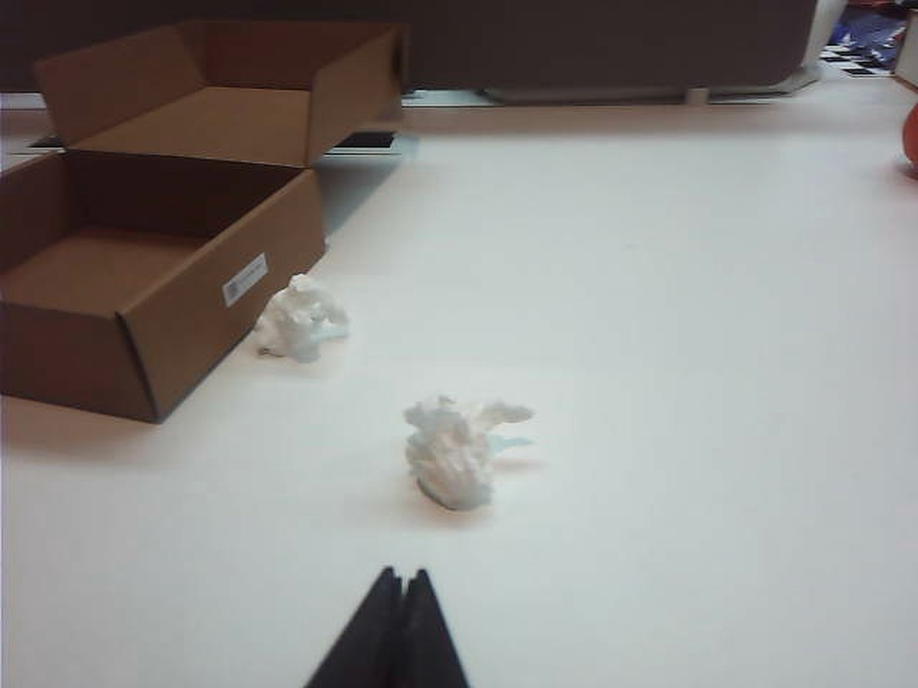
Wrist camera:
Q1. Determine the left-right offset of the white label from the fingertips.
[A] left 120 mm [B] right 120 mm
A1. A

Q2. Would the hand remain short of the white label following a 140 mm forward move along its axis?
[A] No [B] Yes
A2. B

